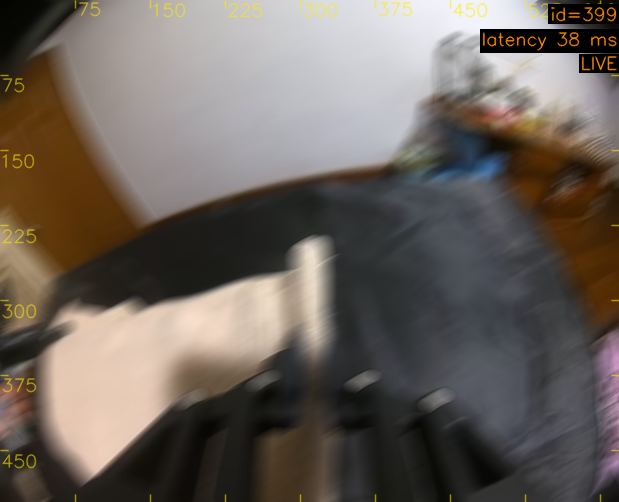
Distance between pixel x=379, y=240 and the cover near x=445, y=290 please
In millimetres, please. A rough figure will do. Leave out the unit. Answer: 79
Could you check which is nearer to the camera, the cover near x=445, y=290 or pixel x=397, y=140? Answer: cover near x=445, y=290
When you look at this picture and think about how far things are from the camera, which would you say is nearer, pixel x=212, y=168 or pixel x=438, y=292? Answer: pixel x=438, y=292
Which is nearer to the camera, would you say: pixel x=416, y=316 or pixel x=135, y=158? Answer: pixel x=416, y=316
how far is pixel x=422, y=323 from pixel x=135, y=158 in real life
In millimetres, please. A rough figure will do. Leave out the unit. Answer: 1643
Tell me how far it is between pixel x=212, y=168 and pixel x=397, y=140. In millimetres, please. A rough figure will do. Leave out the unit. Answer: 1114
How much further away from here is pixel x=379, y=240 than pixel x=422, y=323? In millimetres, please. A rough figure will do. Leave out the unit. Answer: 58
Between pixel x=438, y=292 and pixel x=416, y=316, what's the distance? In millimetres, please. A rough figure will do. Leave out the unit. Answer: 31
